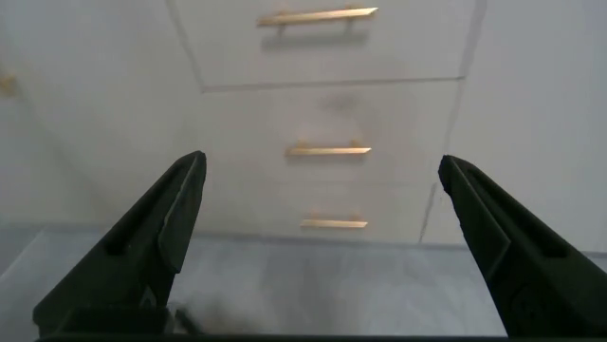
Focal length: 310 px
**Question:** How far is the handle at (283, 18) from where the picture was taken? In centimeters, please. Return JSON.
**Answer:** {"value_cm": 40.7}

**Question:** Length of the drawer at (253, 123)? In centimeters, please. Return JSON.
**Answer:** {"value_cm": 44.7}

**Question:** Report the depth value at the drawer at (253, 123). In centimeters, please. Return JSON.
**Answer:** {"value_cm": 55.1}

